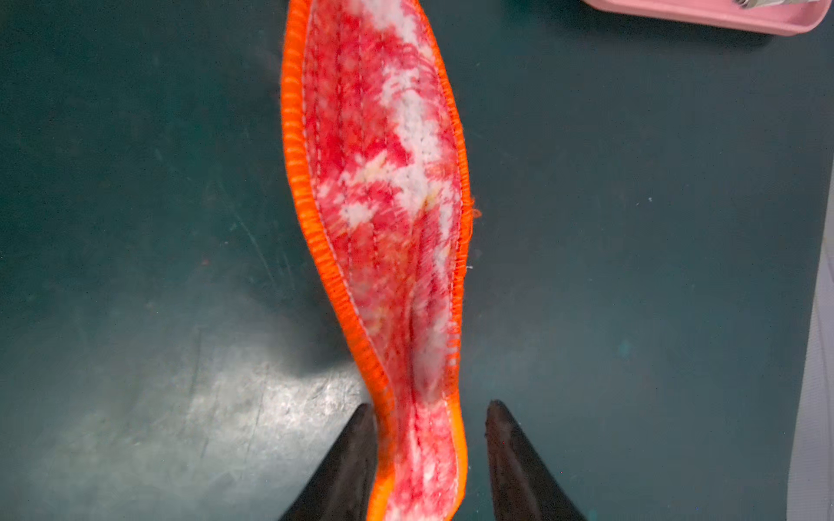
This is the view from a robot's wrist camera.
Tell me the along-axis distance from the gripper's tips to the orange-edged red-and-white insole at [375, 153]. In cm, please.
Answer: That'd be 4.8 cm.
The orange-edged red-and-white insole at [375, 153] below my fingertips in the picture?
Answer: No.
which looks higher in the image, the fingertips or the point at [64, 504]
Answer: The fingertips are higher in the image.
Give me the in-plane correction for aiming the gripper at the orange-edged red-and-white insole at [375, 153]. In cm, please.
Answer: I'd say 2.2 cm to the left and 7.2 cm up.
